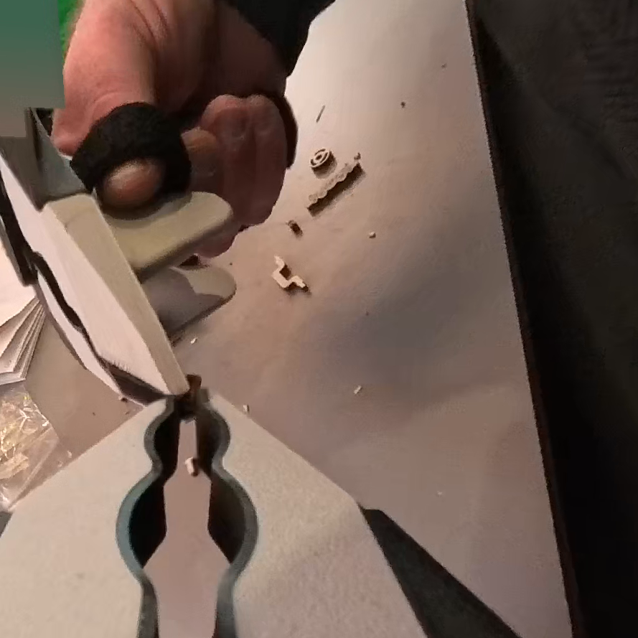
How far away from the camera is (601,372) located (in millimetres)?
221

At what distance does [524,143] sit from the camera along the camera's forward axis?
299mm

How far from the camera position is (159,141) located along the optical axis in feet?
0.606

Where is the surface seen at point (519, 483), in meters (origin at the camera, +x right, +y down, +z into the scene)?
(0.066, 0.058, 0.207)

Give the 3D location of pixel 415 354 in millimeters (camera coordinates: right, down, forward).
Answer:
(37, 19, 257)

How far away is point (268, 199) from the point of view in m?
0.249

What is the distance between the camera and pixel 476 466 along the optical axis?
21.7 cm

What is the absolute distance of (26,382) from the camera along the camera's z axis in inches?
15.88

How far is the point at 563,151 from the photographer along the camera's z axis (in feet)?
0.920

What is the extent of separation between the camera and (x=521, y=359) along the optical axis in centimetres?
23.4

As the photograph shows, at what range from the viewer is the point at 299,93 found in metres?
0.406

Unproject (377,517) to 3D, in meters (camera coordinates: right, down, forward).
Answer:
(0.009, 0.033, 0.093)
